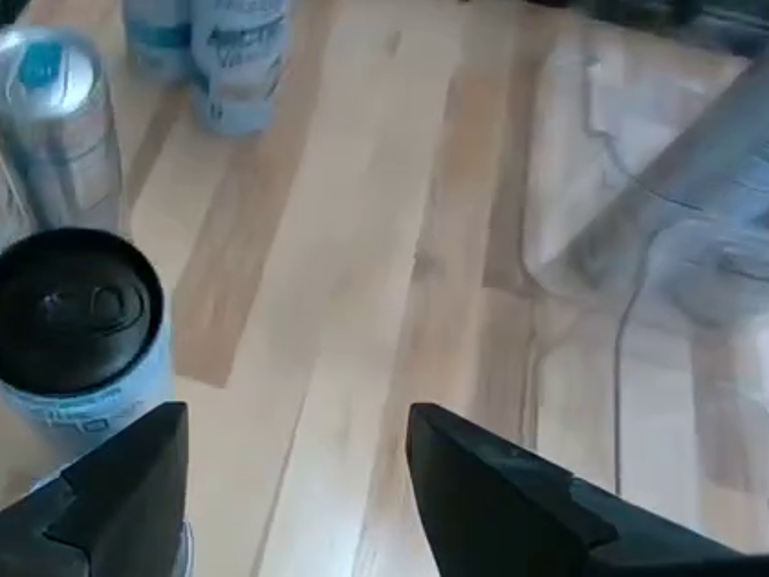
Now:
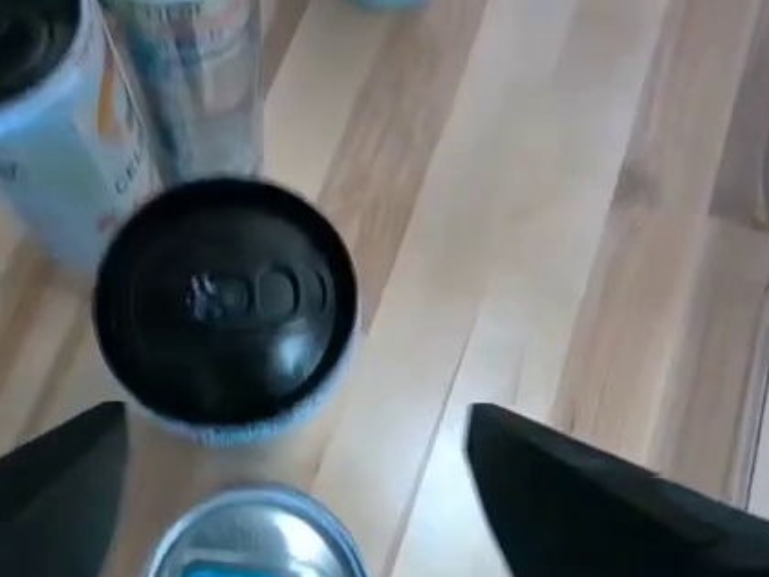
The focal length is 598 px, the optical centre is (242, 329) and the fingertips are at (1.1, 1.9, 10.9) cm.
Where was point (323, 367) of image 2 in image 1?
[139, 354]
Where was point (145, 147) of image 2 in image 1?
[25, 229]
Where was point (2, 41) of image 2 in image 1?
out of view
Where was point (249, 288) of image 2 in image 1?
[87, 301]
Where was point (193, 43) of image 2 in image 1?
[61, 148]
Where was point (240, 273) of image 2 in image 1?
[81, 292]
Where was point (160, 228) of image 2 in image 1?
[23, 265]
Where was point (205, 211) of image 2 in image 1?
[58, 254]
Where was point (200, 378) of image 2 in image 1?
[50, 366]
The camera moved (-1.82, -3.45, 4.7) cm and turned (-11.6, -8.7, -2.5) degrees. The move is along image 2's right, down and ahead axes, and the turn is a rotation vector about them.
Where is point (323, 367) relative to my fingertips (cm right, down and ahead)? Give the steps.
In image 1: (139, 354)
Lens distortion: small
With the camera's turn undone = (139, 354) rotated by (11.6, 8.7, 2.5) degrees = (232, 230)
Shift in y = 230 − 367 = -137 px
Pixels from centre = 230 − 329 = -99 px
Depth = (focal length × move down − pixels from centre × move ahead) / shift = (598 × (-3.45) − (-99) × 4.7) / (-137) = (-2063.1 − (-465.3)) / (-137) = -1597.8 / (-137) = 11.7 cm
Right of the camera = (x − centre x) × depth / focal length = (323 − 242) × 11.7 / 598 = 1.6 cm
Down from the camera = (y − centre y) × depth / focal length = (367 − 329) × 11.7 / 598 = 0.7 cm
Offset = (right, down, depth) − fingertips = (1.6, 0.7, 11.7) − (1.1, 1.9, 10.9) = (0.5, -1.2, 0.8) cm
Would closing now pinch that exact spot? maybe
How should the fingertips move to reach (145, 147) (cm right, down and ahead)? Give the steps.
In image 1: (25, 229)
Lens distortion: small
With the camera's turn undone = (25, 229) rotated by (11.6, 8.7, 2.5) degrees = (121, 98)
Shift in y = 98 − 147 = -49 px
Pixels from centre = 98 − 329 = -231 px
Depth = (focal length × move down − pixels from centre × move ahead) / shift = (598 × (-3.45) − (-231) × 4.7) / (-49) = (-2063.1 − (-1085.7)) / (-49) = -977.4 / (-49) = 19.9 cm
Right of the camera = (x − centre x) × depth / focal length = (145 − 242) × 19.9 / 598 = -3.2 cm
Down from the camera = (y − centre y) × depth / focal length = (147 − 329) × 19.9 / 598 = -6.1 cm
Offset = (right, down, depth) − fingertips = (-3.2, -6.1, 19.9) − (1.1, 1.9, 10.9) = (-4.3, -8.0, 9.0) cm
Would closing now pinch that exact spot? no
